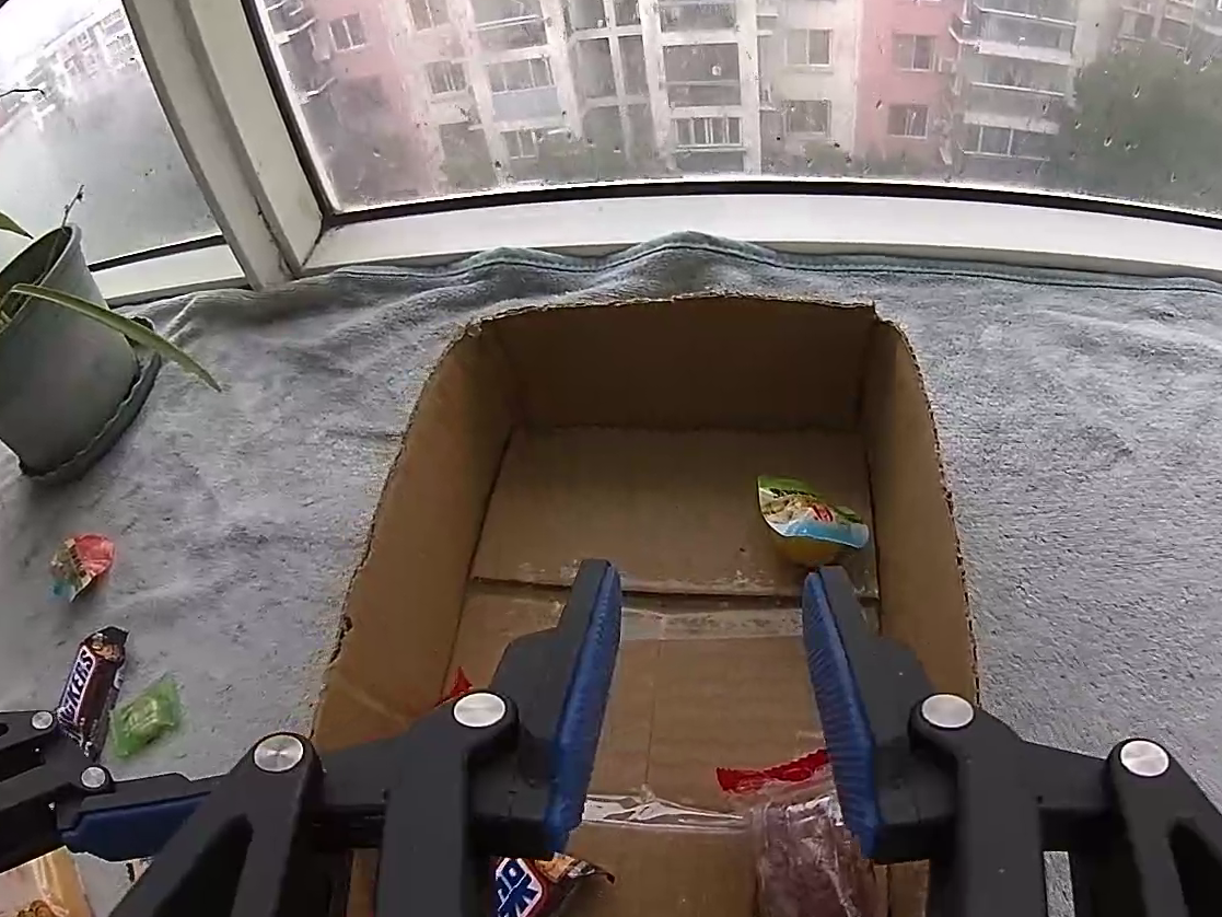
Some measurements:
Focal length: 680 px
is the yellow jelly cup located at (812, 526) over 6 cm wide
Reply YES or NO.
NO

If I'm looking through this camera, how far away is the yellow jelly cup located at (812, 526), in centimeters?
22.8 cm

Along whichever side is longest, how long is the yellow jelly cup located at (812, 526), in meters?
0.039 m

